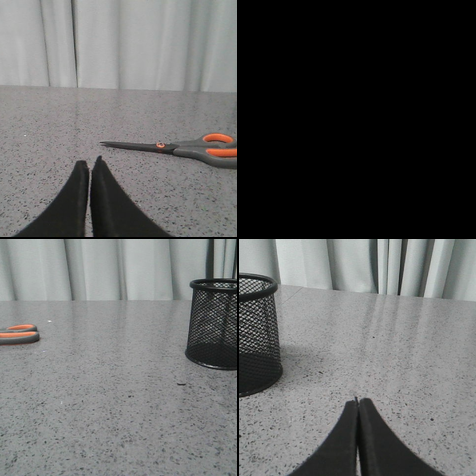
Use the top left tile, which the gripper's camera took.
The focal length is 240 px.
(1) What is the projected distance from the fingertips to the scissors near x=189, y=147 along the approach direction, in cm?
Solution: 17.9 centimeters
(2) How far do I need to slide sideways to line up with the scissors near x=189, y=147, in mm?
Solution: right by 130 millimeters
